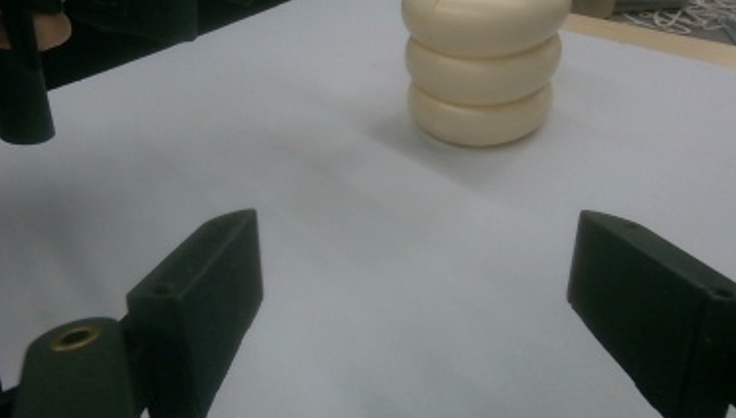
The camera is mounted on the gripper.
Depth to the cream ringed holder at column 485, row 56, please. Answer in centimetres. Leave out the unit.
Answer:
24.7
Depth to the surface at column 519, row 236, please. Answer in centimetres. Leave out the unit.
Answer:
23.6
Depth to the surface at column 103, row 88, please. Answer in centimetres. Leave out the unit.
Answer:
42.5
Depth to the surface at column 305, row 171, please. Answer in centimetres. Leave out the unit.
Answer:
29.8
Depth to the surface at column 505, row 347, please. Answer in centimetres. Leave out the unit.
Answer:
19.1
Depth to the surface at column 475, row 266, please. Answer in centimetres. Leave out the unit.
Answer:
22.4
